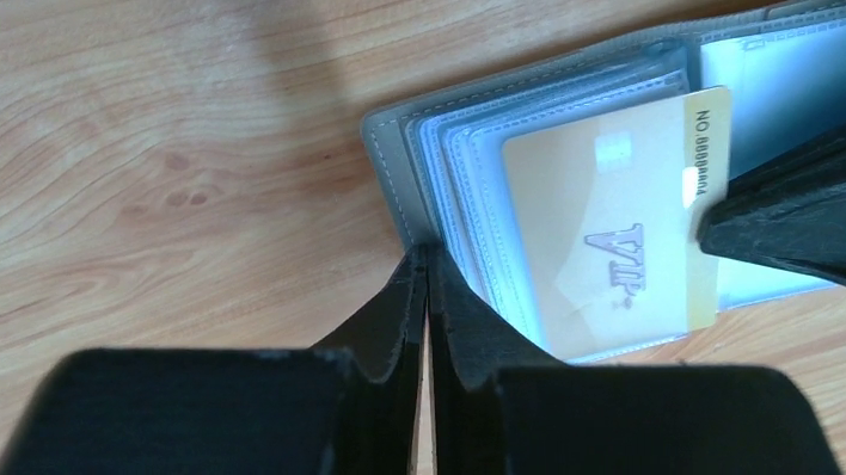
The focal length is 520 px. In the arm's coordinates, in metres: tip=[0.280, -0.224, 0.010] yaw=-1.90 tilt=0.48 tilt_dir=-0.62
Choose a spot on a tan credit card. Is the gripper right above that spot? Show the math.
Tan credit card: pixel (617, 176)
Spot straight below the gripper: (424, 247)
Error right in the picture ≈ 0.046 m
Error up in the picture ≈ 0.029 m
Picture right, in the arm's axes = (cos(yaw), sin(yaw)) = (cos(-1.90), sin(-1.90)) = (-0.323, -0.946)
Picture up, in the arm's axes = (-sin(yaw), cos(yaw)) = (0.946, -0.323)
Move = error right × picture right + error up × picture up = 0.046 × (-0.323, -0.946) + 0.029 × (0.946, -0.323) = (0.013, -0.053) m
New position = tip + move = (0.280, -0.224) + (0.013, -0.053) = (0.293, -0.277) m
Distance to move = √(0.013² + (-0.053)²) = 0.055 m
Lined up (within 0.02 m)? 0.055 ≥ 0.02, so no
